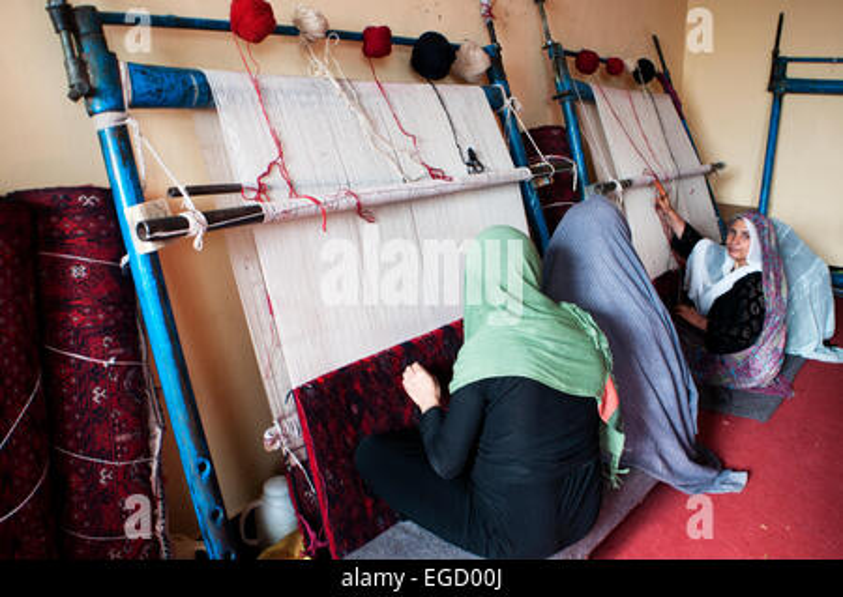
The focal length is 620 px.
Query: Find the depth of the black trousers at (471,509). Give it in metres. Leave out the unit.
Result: 1.589
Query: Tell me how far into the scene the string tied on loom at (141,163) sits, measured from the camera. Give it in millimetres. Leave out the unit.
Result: 1415
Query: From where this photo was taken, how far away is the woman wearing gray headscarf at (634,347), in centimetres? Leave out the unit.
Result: 203.8
